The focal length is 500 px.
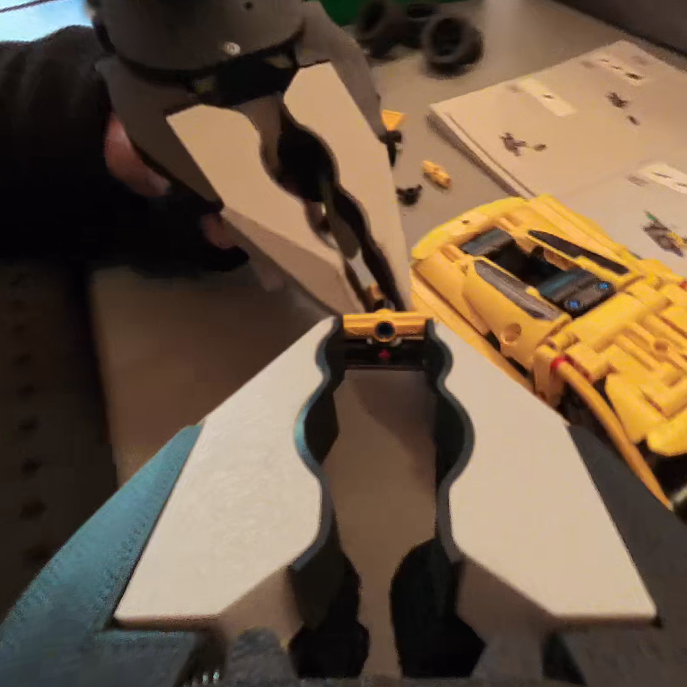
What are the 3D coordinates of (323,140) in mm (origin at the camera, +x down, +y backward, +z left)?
(-71, -185, 5)

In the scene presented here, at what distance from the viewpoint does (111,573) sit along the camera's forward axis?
2.73 inches

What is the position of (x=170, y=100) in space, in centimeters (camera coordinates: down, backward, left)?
(-8.3, -18.8, 5.8)

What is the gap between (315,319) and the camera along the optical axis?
28.4 centimetres

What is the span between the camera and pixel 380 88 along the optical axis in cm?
42.6

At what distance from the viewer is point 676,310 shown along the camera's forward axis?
17.4 cm

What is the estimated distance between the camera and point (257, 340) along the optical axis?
280mm

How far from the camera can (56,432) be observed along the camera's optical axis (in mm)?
239

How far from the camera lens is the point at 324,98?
19.2cm

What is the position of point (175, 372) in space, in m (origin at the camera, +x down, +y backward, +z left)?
(0.017, -0.274, 0.087)

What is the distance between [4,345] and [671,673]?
1.005 feet

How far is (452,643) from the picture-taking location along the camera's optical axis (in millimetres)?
177

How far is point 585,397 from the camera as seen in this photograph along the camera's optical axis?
0.160 m
